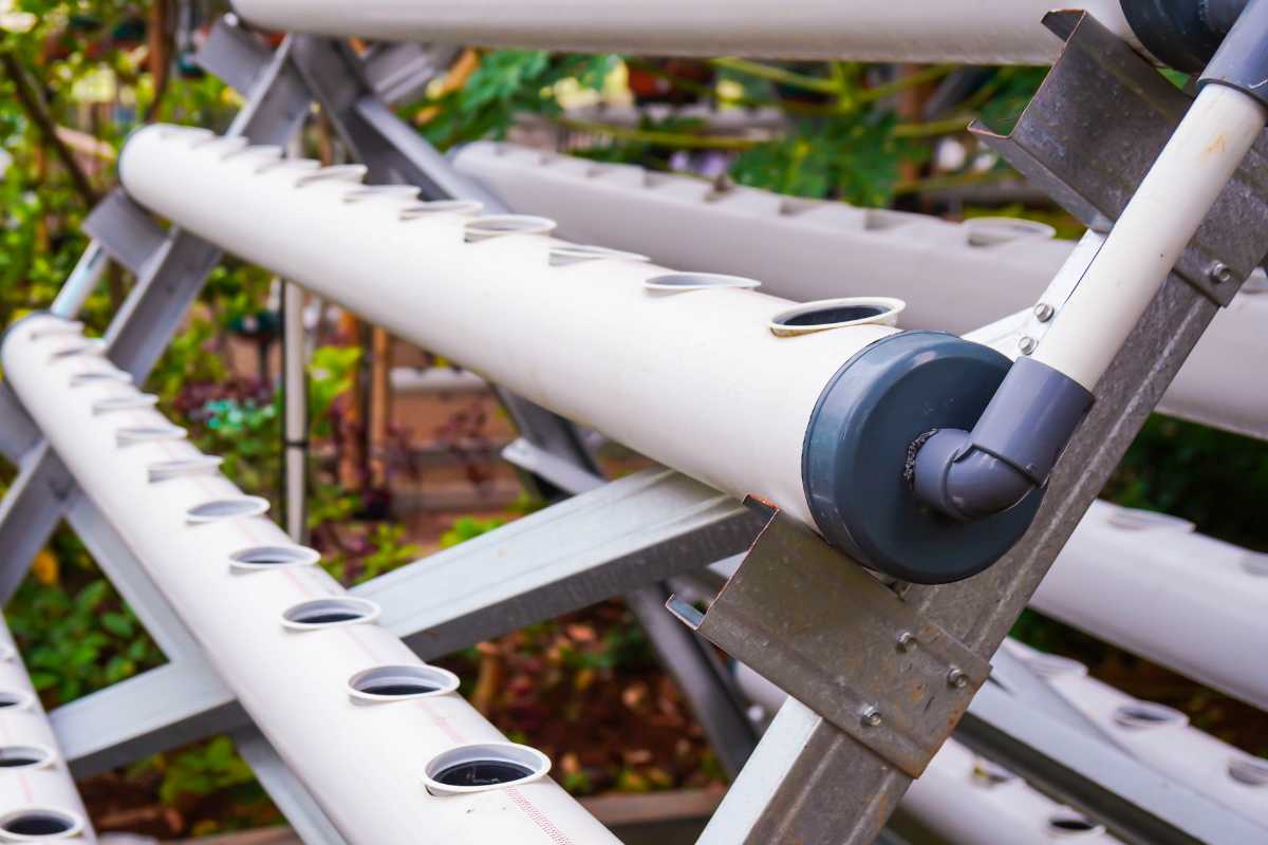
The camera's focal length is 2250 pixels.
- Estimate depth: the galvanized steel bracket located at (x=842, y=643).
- 105.2 centimeters.
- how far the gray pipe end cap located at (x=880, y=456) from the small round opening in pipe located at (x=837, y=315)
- 16.2 centimeters.
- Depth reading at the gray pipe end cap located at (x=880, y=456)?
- 99.0 centimeters.
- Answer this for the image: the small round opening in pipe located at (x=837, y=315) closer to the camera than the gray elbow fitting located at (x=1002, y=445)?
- No.
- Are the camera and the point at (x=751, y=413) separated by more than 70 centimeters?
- Yes.
